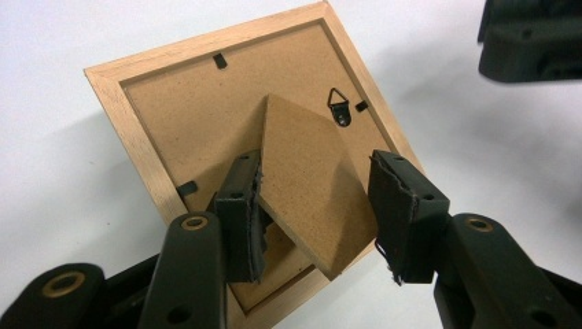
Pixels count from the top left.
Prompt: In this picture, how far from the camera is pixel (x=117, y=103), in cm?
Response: 9.5 cm.

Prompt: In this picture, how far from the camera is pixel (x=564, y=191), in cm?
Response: 20.1 cm.

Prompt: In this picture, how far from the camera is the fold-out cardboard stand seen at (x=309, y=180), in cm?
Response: 9.7 cm.

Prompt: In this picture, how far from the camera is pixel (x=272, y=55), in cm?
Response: 13.3 cm.

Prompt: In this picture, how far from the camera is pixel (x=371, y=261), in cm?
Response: 16.3 cm.

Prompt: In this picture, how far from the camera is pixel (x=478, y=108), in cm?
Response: 21.2 cm.

